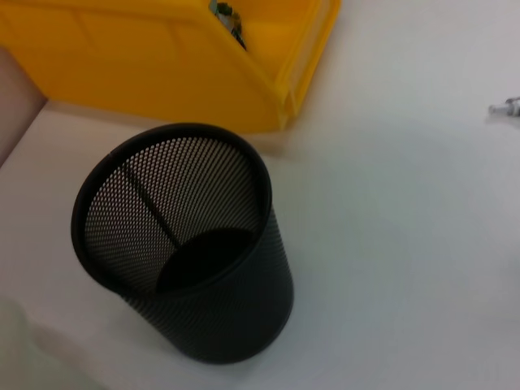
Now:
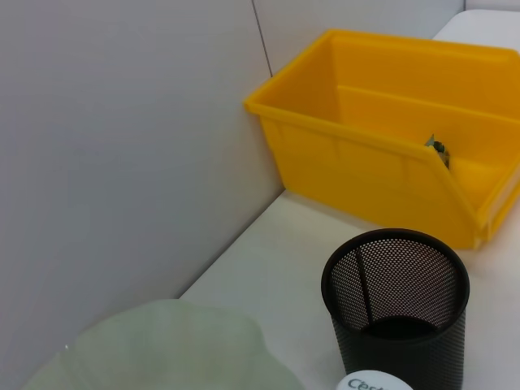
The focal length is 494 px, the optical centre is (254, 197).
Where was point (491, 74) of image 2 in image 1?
out of view
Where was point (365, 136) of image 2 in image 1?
[108, 0]
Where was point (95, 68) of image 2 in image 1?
out of view
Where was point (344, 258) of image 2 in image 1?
[105, 184]
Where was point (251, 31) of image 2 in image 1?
out of view
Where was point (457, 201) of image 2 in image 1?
[248, 72]
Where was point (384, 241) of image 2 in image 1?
[159, 146]
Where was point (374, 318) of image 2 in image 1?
[182, 242]
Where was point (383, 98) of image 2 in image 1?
out of view
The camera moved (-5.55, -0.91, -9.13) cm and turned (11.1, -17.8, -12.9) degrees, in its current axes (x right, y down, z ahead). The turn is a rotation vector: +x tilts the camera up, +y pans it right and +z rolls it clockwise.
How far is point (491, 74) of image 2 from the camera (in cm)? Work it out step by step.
In image 1: out of view, so can't triangulate
Depth ≈ 41.3 cm
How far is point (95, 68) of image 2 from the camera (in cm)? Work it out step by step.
In image 1: out of view, so can't triangulate
Depth ≈ 34.8 cm
